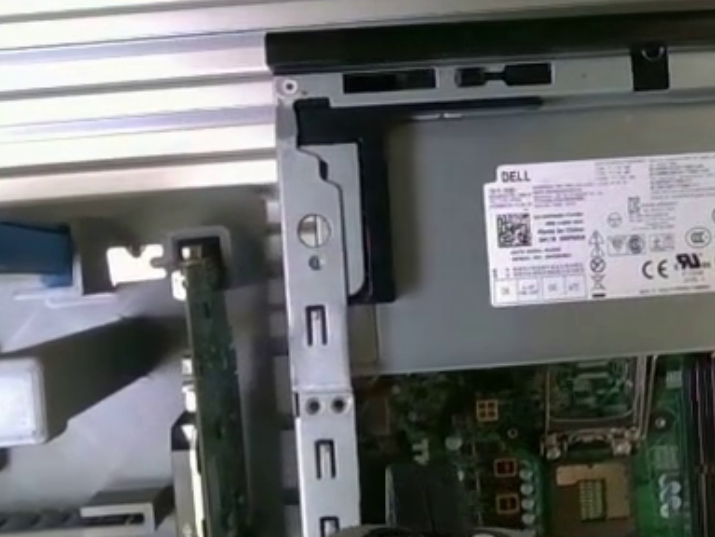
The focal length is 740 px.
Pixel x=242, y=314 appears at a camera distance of 37.8 centimetres.
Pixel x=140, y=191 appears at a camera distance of 37.8 centimetres.
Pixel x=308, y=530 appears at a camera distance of 20.9 centimetres.
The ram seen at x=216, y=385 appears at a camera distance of 32.5 centimetres.
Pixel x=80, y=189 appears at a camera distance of 37.9 centimetres.
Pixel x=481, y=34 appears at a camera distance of 21.3 centimetres.
